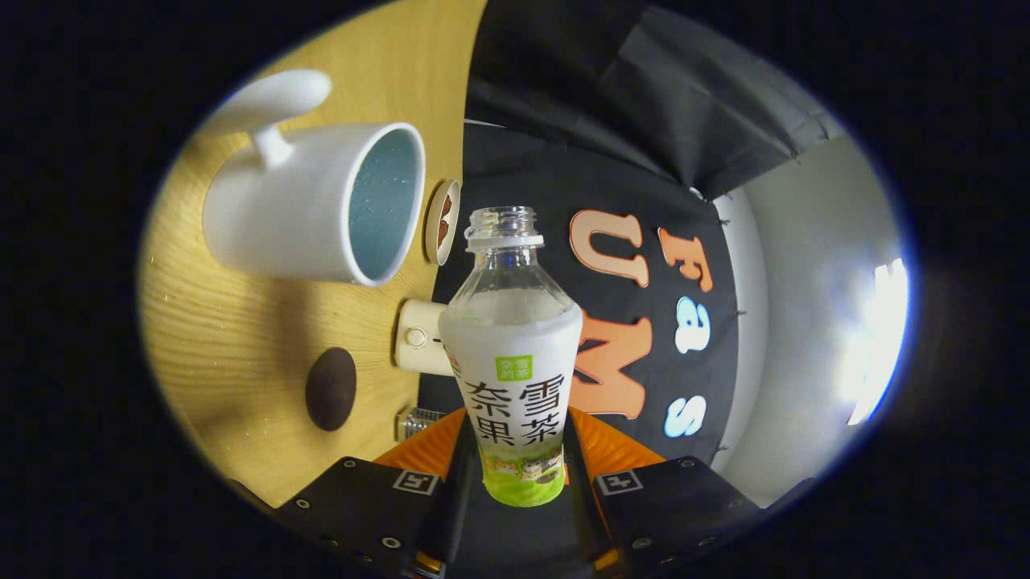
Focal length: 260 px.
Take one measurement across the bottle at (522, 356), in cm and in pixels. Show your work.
True size ~ 4.8 cm
Endpoints: (445, 348), (573, 362)
Apparent size = sqrt((573 - 445)**2 + (362 - 348)**2) = 129 px
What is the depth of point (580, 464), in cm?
8.5
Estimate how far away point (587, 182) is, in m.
0.910
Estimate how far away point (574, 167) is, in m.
0.914
